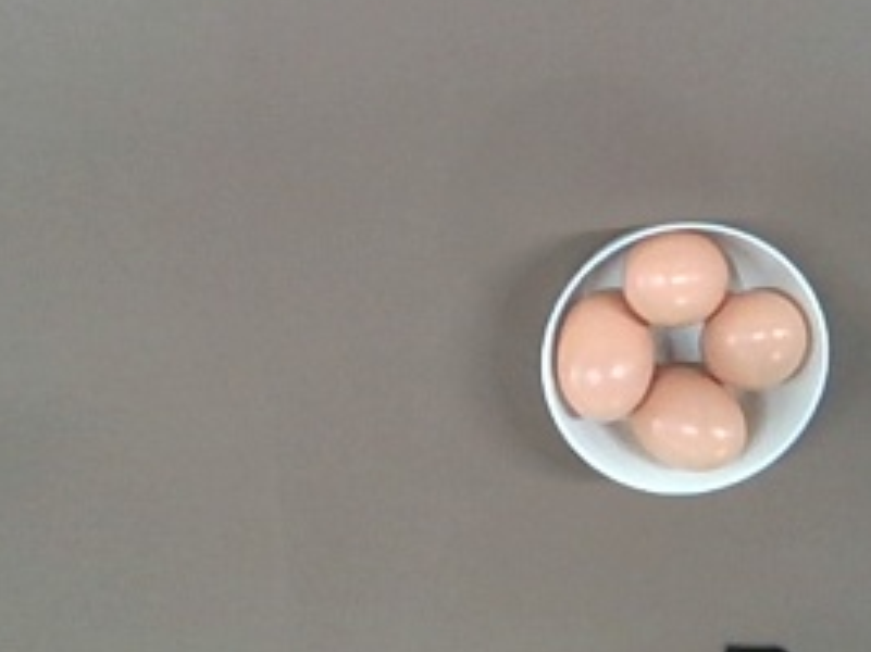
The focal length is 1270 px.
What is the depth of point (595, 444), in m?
0.530
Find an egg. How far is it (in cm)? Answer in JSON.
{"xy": [608, 347], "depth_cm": 51.7}
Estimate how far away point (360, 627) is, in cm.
59.8
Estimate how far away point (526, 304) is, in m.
0.562
